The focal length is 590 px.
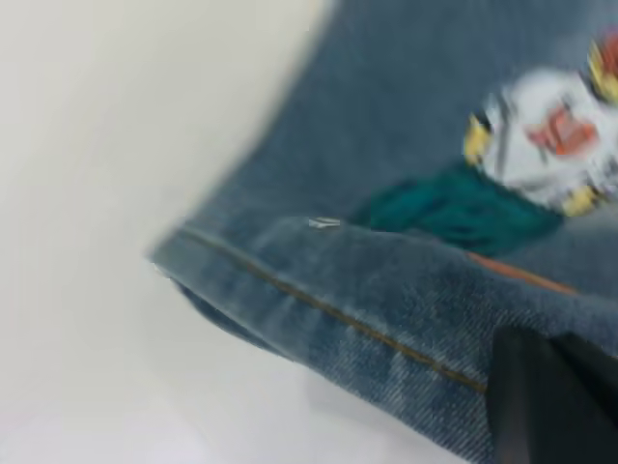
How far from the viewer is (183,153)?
11.66 inches

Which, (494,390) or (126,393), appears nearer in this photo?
(494,390)

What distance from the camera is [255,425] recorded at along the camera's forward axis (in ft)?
0.984

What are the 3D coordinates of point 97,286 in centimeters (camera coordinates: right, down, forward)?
(-11.2, 2.5, 30.7)

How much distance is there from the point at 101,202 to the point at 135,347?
0.076 m

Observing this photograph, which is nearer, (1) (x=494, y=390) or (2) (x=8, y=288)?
(1) (x=494, y=390)

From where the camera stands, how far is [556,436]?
3.35 inches

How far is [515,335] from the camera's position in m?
0.120

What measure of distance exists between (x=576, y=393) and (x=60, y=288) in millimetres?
275

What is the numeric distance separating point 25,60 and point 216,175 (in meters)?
0.116

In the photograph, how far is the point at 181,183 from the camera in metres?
0.297

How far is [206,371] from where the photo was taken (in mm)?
302

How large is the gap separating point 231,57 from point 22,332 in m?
0.180

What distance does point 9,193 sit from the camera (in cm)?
31.1

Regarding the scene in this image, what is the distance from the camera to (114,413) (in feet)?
1.013

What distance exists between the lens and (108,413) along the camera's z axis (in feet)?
1.015

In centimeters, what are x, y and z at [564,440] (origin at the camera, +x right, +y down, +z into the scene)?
(3.5, 2.8, 8.4)

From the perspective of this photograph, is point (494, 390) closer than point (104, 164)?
Yes

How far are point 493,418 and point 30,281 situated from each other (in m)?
0.264

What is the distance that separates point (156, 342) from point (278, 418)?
0.073 metres

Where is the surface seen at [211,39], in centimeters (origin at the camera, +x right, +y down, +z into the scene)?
(-5.0, -9.8, 29.0)
